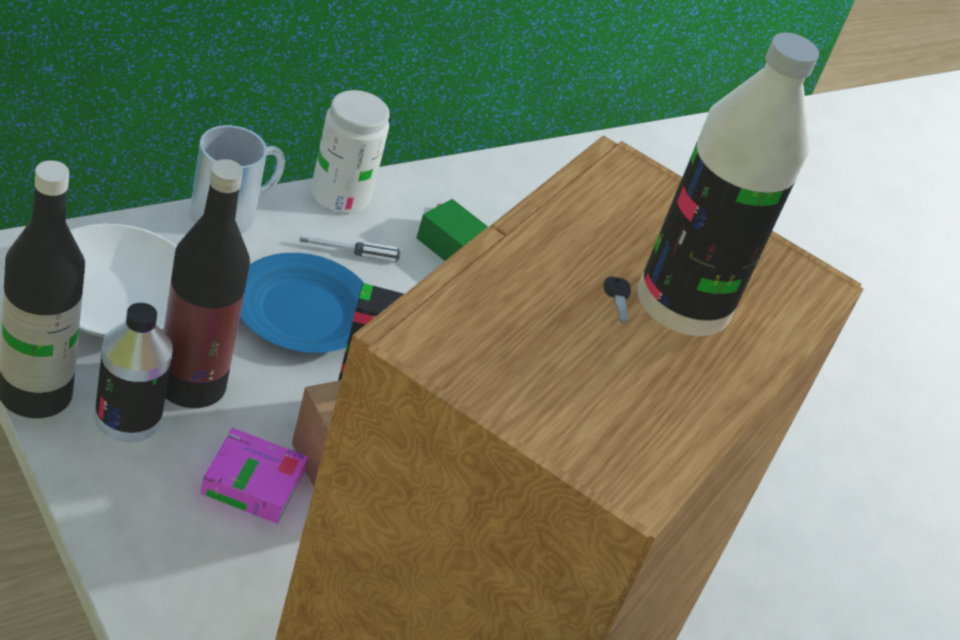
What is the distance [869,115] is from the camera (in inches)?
98.66

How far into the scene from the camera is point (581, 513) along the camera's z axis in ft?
3.340

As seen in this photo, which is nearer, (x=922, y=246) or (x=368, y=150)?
(x=368, y=150)

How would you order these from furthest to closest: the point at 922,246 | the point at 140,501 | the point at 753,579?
the point at 922,246 → the point at 753,579 → the point at 140,501

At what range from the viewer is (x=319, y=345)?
1.859 m

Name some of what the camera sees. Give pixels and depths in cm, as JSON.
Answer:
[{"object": "screwdriver", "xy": [360, 249], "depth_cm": 199.1}, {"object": "jar", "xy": [350, 151], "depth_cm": 198.0}]

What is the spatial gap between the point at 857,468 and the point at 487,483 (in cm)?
99.1

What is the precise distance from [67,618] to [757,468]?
4.708 feet

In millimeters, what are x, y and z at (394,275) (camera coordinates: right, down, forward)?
(-103, -54, 1993)

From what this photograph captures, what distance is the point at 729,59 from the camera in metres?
2.934

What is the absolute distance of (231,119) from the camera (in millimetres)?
2438

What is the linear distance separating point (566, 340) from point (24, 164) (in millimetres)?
1402

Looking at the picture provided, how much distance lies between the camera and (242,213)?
195.7 centimetres

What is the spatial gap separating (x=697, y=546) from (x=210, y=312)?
0.643 m

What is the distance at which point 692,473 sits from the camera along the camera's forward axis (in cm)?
104.4

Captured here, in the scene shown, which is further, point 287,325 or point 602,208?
point 287,325

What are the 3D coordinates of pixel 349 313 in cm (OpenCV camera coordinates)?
(-15.2, -0.8, 191.6)

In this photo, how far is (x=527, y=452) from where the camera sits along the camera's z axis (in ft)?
3.356
